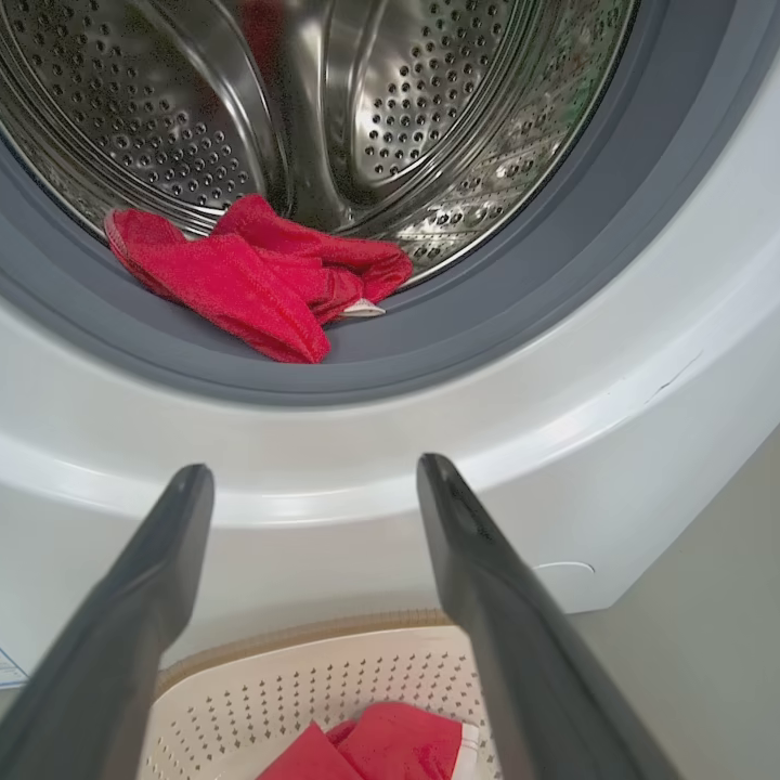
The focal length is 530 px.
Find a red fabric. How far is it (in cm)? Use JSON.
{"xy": [267, 277], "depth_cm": 26.7}
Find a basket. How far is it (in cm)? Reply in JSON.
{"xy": [247, 691], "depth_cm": 34.9}
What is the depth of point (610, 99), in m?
0.245
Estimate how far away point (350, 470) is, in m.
0.313
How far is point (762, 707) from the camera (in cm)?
43.7
